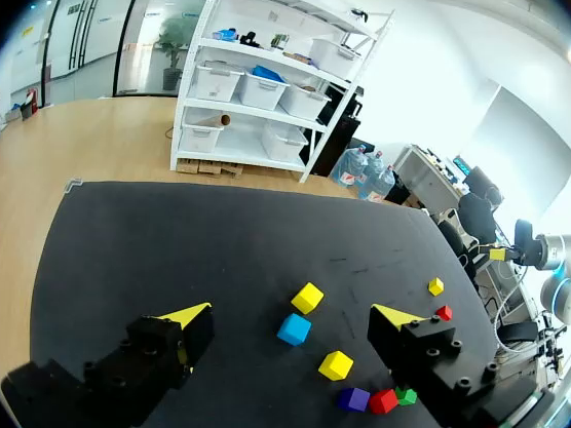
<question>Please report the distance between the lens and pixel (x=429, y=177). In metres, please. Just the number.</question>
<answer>2.76</answer>
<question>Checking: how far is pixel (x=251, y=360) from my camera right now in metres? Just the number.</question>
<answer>0.22</answer>
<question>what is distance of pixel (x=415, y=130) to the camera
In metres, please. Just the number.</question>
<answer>2.31</answer>
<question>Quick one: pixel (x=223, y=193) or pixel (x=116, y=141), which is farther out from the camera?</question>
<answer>pixel (x=116, y=141)</answer>
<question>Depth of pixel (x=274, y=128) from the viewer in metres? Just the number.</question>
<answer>1.72</answer>
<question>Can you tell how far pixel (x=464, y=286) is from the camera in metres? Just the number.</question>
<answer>0.54</answer>
